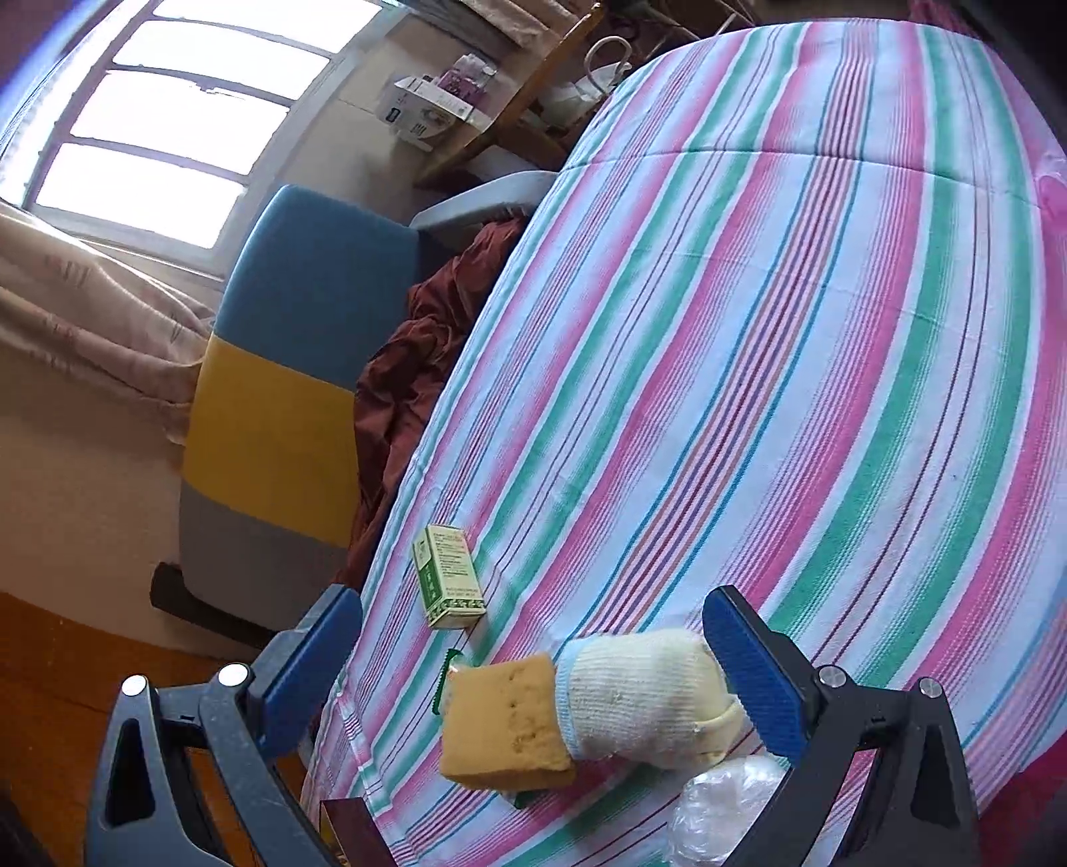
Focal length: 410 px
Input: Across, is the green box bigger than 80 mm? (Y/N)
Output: N
